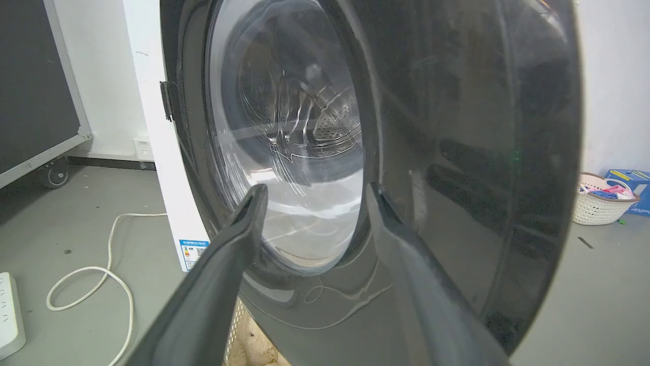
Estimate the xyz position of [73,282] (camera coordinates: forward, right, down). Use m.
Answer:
(0.604, -0.642, 0.271)

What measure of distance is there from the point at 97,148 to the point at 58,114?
215 mm

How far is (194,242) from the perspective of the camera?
578mm

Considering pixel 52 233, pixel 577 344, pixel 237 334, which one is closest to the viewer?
pixel 237 334

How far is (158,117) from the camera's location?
432mm

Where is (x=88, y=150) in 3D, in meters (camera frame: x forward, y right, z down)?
(1.050, -1.031, -0.119)

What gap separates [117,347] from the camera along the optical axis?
48.9 centimetres

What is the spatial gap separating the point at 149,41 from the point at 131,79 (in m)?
0.726

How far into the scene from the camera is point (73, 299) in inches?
22.33

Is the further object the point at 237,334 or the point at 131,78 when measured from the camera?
the point at 131,78

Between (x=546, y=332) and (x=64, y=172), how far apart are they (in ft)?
5.587

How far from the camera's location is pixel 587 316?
0.636 m

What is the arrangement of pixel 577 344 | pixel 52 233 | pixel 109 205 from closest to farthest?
pixel 577 344 < pixel 52 233 < pixel 109 205

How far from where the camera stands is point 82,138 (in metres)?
0.969

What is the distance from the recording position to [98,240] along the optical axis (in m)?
0.732

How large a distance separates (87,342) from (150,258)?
0.234 m

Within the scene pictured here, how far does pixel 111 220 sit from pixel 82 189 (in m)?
0.293

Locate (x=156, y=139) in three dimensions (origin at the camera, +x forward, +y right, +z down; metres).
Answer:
(0.455, -0.309, -0.071)

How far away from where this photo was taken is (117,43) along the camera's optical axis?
857 mm

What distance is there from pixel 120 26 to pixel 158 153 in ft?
2.360

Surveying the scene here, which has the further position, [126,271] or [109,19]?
[109,19]

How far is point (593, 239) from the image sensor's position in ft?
3.037

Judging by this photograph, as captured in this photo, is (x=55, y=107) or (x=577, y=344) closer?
(x=577, y=344)
